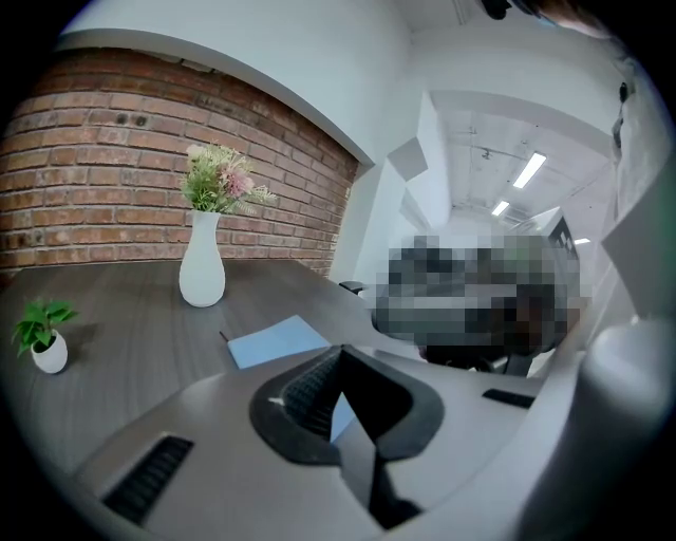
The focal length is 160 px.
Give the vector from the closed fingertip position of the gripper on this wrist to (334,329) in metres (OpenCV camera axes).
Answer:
(-0.018, 0.089, 0.256)

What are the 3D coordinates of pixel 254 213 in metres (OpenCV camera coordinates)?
(-0.352, -0.233, 0.601)

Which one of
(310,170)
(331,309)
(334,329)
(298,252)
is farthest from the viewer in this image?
(298,252)

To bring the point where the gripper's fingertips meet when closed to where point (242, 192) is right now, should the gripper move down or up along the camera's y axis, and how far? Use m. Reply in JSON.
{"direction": "up", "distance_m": 0.198}

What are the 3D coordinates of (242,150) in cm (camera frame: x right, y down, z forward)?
(-35.9, -44.6, 46.0)

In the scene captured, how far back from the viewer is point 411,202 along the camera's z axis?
162.7 cm

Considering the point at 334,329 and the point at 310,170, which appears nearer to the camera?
the point at 334,329

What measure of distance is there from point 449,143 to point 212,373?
3.818 meters

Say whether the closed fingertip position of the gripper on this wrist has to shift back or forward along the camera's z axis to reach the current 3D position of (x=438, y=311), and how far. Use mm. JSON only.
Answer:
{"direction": "back", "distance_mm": 25}

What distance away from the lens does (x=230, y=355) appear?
21.0 centimetres

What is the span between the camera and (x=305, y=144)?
2.085 feet

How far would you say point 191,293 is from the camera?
260mm

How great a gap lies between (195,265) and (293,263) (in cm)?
50.6

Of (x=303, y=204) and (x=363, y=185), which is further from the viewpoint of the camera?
(x=363, y=185)

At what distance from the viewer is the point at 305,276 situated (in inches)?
25.48

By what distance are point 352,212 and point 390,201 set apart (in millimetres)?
301

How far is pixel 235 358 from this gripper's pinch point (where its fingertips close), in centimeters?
20.9

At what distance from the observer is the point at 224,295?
0.356 meters

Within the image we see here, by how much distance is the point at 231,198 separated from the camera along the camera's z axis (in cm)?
24.8

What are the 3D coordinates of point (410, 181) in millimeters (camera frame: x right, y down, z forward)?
(684, -841, 1327)

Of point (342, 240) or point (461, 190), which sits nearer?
point (342, 240)

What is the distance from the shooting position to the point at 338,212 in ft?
3.237

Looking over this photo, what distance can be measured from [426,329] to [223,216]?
68.7 centimetres

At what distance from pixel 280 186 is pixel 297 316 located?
1.898 ft

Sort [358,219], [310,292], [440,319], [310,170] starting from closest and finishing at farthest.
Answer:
[440,319]
[310,292]
[310,170]
[358,219]

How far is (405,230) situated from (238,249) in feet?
6.721

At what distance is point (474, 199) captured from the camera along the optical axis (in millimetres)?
3817
